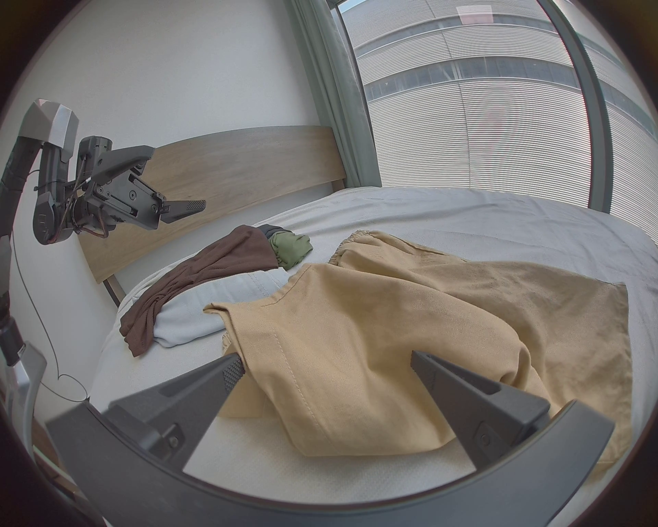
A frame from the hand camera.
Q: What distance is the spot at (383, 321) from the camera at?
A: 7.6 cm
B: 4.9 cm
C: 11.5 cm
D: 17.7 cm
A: C
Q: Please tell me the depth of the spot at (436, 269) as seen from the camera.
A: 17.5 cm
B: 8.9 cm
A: A
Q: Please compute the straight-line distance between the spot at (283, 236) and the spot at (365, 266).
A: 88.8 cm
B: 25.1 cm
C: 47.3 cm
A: B
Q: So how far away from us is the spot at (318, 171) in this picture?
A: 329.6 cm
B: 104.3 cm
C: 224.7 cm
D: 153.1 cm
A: B
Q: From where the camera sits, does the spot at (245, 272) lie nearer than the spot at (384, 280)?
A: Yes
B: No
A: B
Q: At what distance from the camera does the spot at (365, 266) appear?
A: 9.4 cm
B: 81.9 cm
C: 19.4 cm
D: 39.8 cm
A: C
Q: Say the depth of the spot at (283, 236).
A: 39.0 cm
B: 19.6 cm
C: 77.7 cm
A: A
